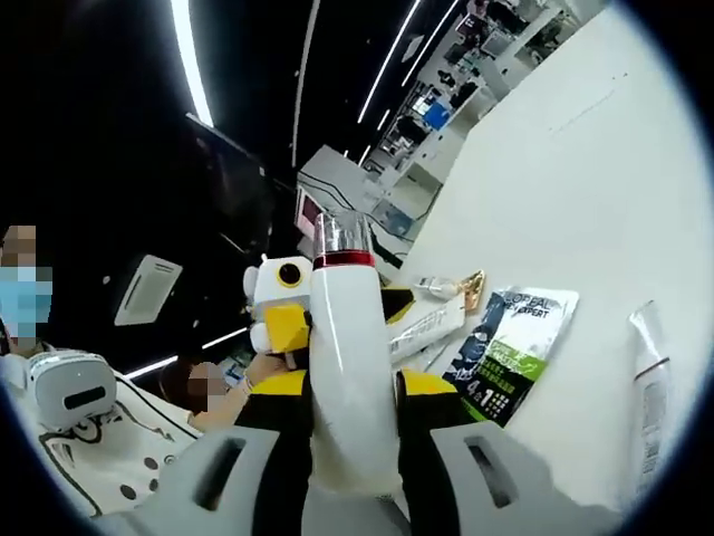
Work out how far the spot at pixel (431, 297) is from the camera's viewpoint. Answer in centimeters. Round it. 39 cm
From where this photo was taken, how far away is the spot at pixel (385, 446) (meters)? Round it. 0.08 m
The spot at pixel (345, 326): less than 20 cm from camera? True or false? True
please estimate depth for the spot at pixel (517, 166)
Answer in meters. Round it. 0.33 m
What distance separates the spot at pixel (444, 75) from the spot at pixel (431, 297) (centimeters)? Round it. 533 cm
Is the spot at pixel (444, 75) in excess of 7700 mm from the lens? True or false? False
